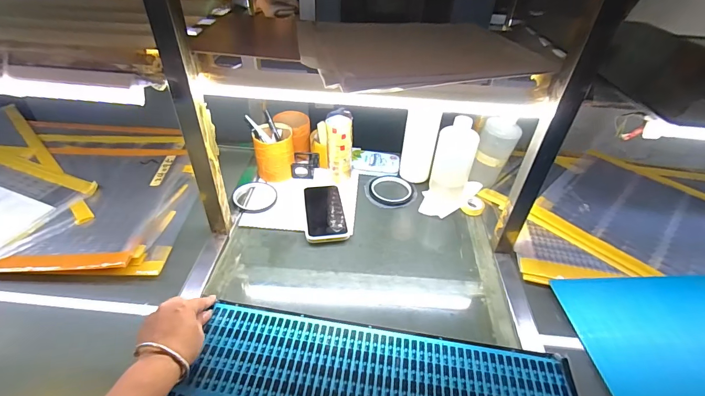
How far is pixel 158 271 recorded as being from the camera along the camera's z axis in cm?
57.5

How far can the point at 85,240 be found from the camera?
59.2 centimetres

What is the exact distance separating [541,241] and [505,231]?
9.8cm

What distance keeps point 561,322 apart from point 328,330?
1.143 feet

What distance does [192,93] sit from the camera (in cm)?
47.7

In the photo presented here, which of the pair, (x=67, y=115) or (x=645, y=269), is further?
(x=67, y=115)

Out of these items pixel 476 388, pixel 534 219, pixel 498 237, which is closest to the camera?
pixel 476 388

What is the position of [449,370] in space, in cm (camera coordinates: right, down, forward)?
(12.8, 22.8, 47.5)

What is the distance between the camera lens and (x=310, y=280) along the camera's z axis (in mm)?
581

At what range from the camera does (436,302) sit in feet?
1.825

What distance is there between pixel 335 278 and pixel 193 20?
48.0 cm

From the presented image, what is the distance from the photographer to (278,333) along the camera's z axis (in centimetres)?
50.4

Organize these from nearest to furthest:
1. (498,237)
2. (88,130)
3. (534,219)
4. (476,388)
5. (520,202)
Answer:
(476,388)
(520,202)
(498,237)
(534,219)
(88,130)

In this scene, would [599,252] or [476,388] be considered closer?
[476,388]

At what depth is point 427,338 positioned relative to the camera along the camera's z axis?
1.668 ft

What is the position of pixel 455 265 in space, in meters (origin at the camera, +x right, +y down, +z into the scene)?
(0.177, 0.116, 0.620)

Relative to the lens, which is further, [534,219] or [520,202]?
[534,219]

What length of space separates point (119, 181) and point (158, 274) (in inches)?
10.64

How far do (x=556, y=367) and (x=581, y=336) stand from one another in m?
0.077

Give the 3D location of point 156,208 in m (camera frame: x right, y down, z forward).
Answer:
(-0.371, 0.019, 0.672)

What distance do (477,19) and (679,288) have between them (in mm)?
1177

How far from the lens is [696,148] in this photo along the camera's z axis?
3.898 ft

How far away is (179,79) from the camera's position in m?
0.458
